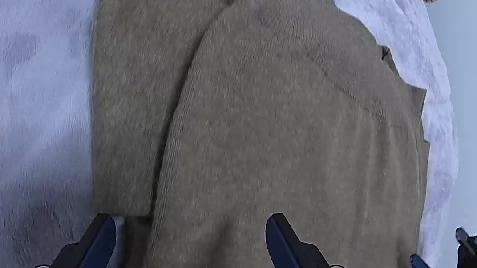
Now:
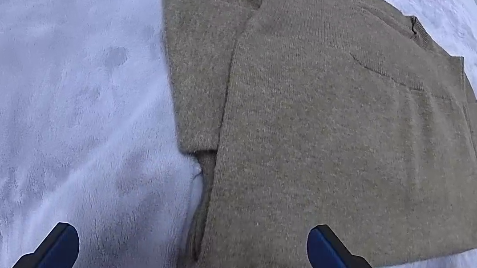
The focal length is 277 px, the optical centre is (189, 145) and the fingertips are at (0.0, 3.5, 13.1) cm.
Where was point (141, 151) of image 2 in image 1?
[44, 205]
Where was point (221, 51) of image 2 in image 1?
[170, 60]
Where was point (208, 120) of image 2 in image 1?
[140, 173]
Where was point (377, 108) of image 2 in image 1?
[339, 132]
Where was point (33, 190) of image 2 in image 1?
out of view
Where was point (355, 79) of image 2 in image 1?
[323, 98]
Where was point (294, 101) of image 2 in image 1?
[253, 118]
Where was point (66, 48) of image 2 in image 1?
out of view
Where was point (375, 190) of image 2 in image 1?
[329, 223]
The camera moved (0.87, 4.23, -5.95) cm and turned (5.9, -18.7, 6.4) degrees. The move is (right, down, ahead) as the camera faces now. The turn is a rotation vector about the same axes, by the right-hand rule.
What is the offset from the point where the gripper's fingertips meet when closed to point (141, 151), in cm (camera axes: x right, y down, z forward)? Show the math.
Same point in image 1: (44, 205)
Lens distortion: large, but it mostly cancels out here
Corrected for the turn = (44, 205) rotated by (-5.9, 18.7, -6.4) degrees = (151, 238)
Parallax in y = 238 − 151 = 87 px
Pixels from centre = 238 − 145 = 93 px
Depth = (focal length × move down − pixels from centre × move ahead) / parallax = (277 × 4.23 − 93 × (-5.95)) / 87 = (1171.71 − (-553.35)) / 87 = 1725.06 / 87 = 19.8 cm
Right of the camera = (x − centre x) × depth / focal length = (141 − 189) × 19.8 / 277 = -3.4 cm
Down from the camera = (y − centre y) × depth / focal length = (151 − 145) × 19.8 / 277 = 0.4 cm
Offset = (right, down, depth) − fingertips = (-3.4, 0.4, 19.8) − (0.0, 3.5, 13.1) = (-3.4, -3.1, 6.7) cm
If I closed now, would that point be between the fingertips? no
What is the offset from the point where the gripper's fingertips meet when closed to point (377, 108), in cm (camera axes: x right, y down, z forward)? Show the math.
Same point in image 1: (339, 132)
Lens distortion: too large to triangulate
Depth ≈ 22.5 cm
Right of the camera ≈ 18.4 cm
Down from the camera ≈ -3.6 cm
Offset = (right, down, depth) − fingertips = (18.4, -3.6, 22.5) − (0.0, 3.5, 13.1) = (18.4, -7.1, 9.4) cm
If I closed now, would that point be between the fingertips? no
